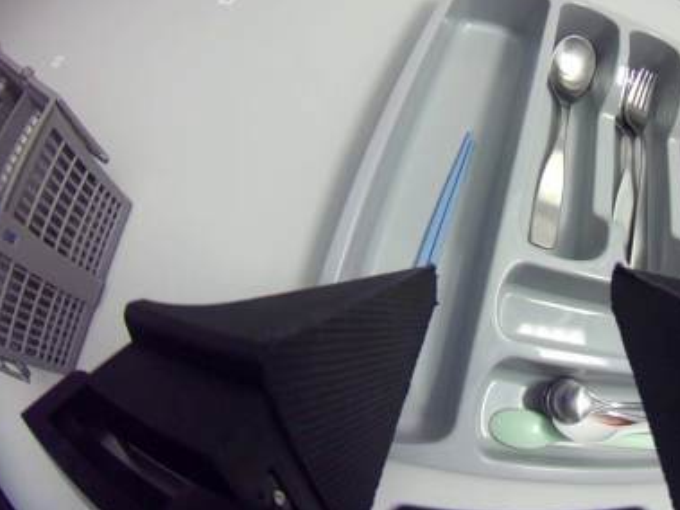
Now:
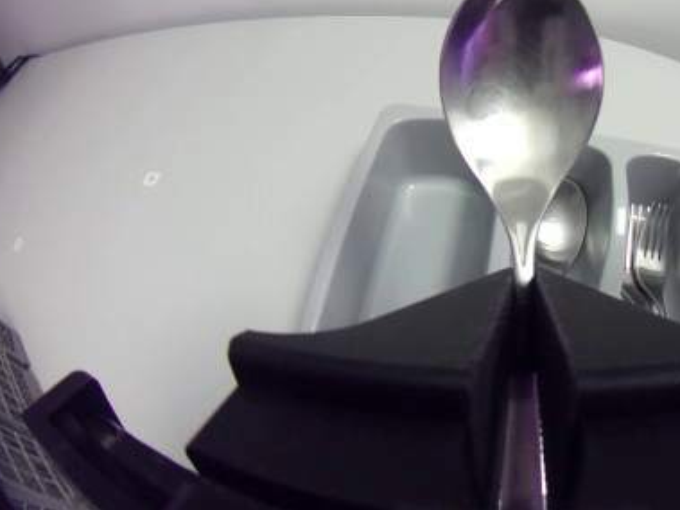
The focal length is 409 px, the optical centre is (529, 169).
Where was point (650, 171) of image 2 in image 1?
[644, 46]
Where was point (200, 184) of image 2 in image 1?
[279, 7]
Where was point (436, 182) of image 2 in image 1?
[487, 25]
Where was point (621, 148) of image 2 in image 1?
[626, 22]
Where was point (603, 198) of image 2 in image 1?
[610, 55]
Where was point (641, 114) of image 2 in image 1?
[639, 20]
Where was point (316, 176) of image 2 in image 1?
[388, 11]
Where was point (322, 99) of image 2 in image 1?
out of view
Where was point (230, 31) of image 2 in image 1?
out of view
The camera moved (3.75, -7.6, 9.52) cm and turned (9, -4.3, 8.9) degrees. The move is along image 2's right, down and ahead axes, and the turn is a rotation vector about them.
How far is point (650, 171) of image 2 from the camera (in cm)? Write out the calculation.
Match in image 1: (644, 46)
Lens distortion: too large to triangulate
Depth by eye ~ 26.5 cm
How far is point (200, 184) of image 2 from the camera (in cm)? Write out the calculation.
Match in image 1: (279, 7)
Lens distortion: too large to triangulate
Depth by eye ~ 25.0 cm
